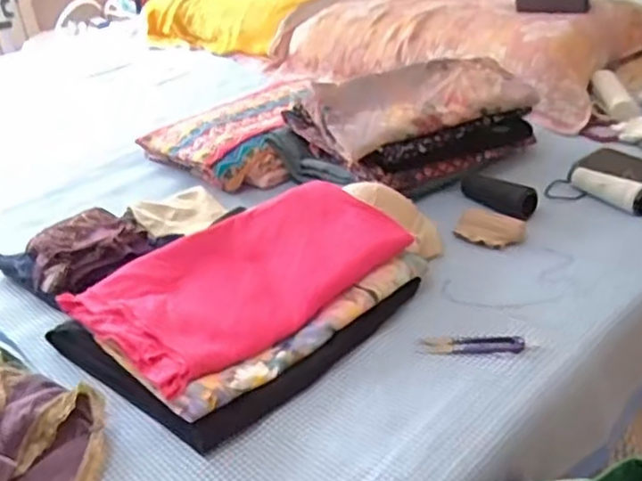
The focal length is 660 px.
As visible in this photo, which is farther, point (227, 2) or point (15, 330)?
point (227, 2)

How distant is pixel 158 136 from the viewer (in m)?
1.073

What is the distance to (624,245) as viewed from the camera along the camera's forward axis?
2.631 feet

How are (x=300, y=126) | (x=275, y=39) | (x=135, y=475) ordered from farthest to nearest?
(x=275, y=39) → (x=300, y=126) → (x=135, y=475)

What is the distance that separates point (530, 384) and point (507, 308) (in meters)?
0.102

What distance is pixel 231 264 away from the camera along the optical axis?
69.8 centimetres

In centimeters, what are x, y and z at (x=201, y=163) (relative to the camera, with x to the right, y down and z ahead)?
(-17.2, -11.1, 94.8)

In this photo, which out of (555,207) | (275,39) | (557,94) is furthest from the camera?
(275,39)

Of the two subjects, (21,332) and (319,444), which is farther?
(21,332)

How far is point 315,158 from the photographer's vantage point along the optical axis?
931 millimetres

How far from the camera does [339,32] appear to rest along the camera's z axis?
140.3 centimetres

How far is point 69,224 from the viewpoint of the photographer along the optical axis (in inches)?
31.79

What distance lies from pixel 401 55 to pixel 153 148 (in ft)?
1.640

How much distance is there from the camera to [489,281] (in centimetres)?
73.8

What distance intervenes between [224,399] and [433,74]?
0.603 m

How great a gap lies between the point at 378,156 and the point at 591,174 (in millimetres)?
280

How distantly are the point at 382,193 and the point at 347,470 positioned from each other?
352mm

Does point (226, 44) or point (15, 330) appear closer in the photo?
point (15, 330)

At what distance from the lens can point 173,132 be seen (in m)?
1.072

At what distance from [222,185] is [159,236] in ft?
0.547

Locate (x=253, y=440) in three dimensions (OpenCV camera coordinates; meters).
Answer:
(-0.057, 0.170, 0.561)

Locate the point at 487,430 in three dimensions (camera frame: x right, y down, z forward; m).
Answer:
(0.145, 0.166, 0.578)

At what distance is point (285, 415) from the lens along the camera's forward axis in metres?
0.580
